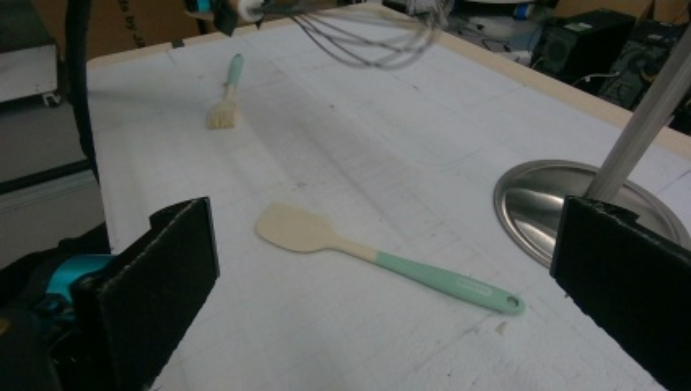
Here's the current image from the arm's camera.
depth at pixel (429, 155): 362 mm.
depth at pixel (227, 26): 251 mm.
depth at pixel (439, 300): 244 mm.
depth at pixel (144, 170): 352 mm.
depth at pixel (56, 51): 2007 mm.
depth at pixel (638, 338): 69 mm.
